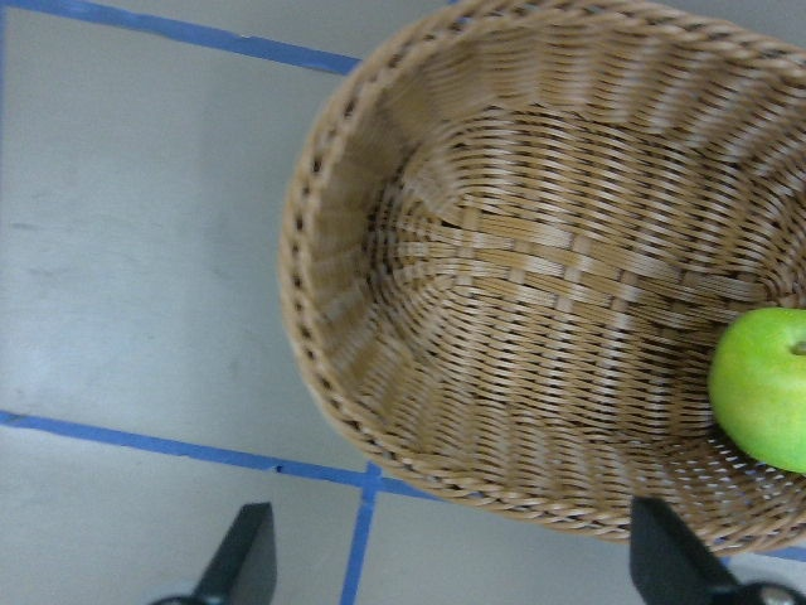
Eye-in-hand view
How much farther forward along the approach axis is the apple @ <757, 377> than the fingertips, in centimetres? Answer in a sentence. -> Measured along the approach axis, the fingertips are short of the apple @ <757, 377> by 13.7 cm.
